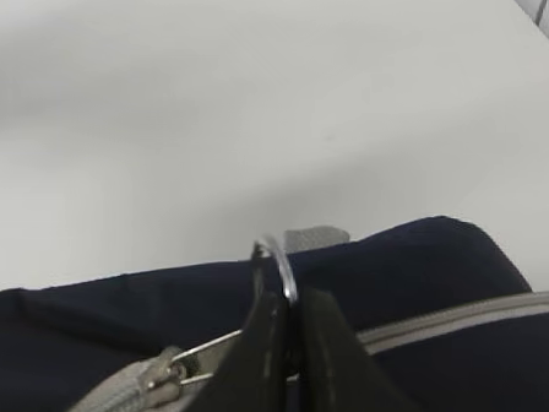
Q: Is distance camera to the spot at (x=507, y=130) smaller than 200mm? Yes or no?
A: no
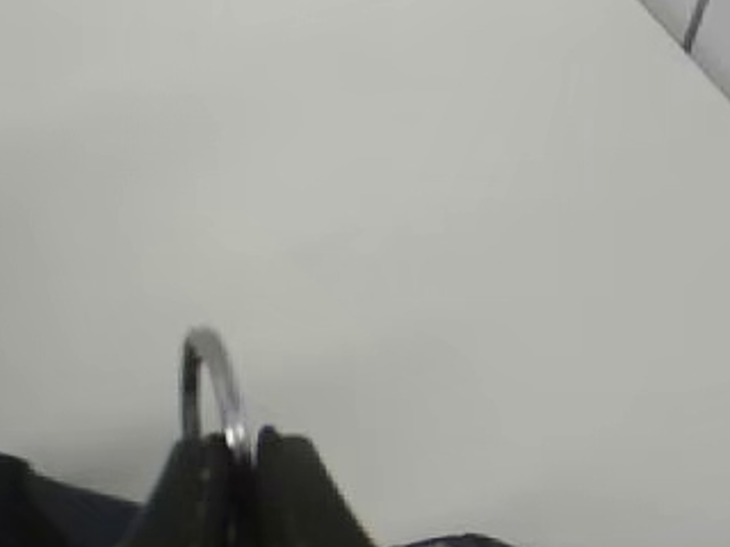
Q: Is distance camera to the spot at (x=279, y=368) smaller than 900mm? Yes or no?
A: yes
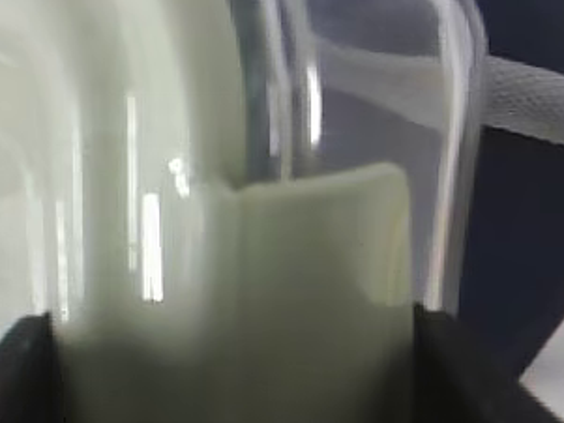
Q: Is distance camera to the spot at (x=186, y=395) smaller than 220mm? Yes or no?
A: yes
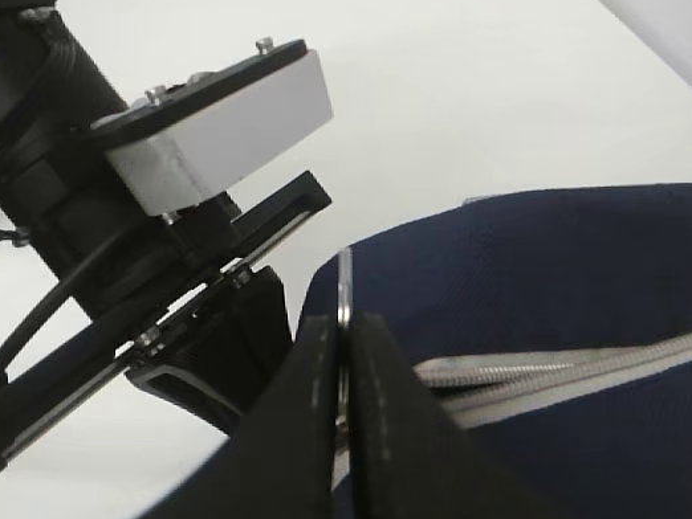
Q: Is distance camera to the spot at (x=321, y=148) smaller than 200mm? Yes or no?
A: no
